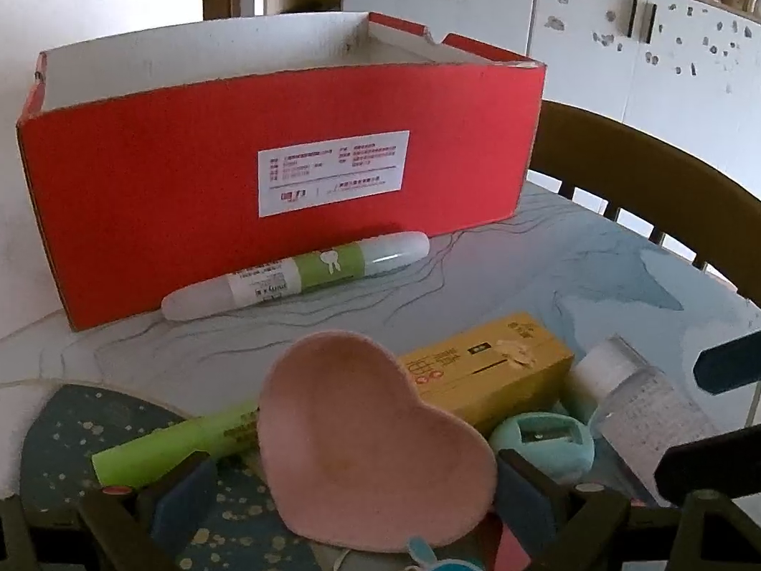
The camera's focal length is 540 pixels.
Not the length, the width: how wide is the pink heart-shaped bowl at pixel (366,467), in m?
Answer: 0.071 m.
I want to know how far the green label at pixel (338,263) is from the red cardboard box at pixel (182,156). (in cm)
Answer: 9.0 cm.
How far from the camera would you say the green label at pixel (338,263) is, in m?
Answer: 0.254 m.
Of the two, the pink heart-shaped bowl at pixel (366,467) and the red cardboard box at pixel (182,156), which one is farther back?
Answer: The red cardboard box.
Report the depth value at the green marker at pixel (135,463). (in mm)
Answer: 162 mm.
